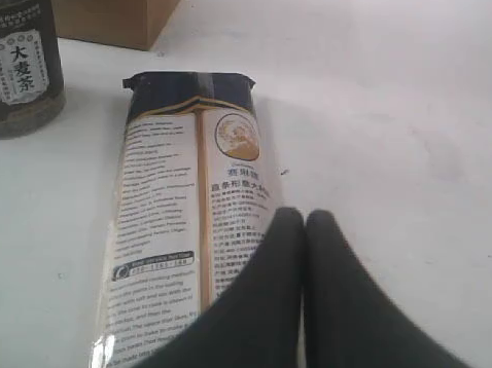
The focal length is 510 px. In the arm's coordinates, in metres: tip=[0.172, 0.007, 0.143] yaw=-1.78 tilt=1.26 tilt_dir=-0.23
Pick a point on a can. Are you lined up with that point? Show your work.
Can: at (18, 26)
Where the gripper would land if lowered straight down: below the picture
Offset right in the picture ≈ -0.163 m
Offset up in the picture ≈ 0.192 m
Picture right, in the arm's axes = (cos(yaw), sin(yaw)) = (cos(-1.78), sin(-1.78)) = (-0.208, -0.978)
Picture up, in the arm's axes = (-sin(yaw), cos(yaw)) = (0.978, -0.208)
Move = offset right × picture right + offset up × picture up = -0.163 × (-0.208, -0.978) + 0.192 × (0.978, -0.208) = (0.222, 0.119) m
Target = tip + move = (0.172, 0.007) + (0.222, 0.119) = (0.394, 0.126) m
Distance to move = √(0.222² + 0.119²) = 0.252 m
Lined up (within 0.02 m)? 0.252 ≥ 0.02, so no
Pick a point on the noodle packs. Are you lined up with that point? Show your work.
Noodle packs: at (188, 196)
Where the gripper would land if lowered straight down: below the picture
Offset right in the picture ≈ -0.054 m
Offset up in the picture ≈ 0.124 m
Picture right, in the arm's axes = (cos(yaw), sin(yaw)) = (cos(-1.78), sin(-1.78)) = (-0.208, -0.978)
Picture up, in the arm's axes = (-sin(yaw), cos(yaw)) = (0.978, -0.208)
Move = offset right × picture right + offset up × picture up = -0.054 × (-0.208, -0.978) + 0.124 × (0.978, -0.208) = (0.133, 0.027) m
Target = tip + move = (0.172, 0.007) + (0.133, 0.027) = (0.305, 0.034) m
Distance to move = √(0.133² + 0.027²) = 0.136 m
Lined up (within 0.02 m)? 0.136 ≥ 0.02, so no
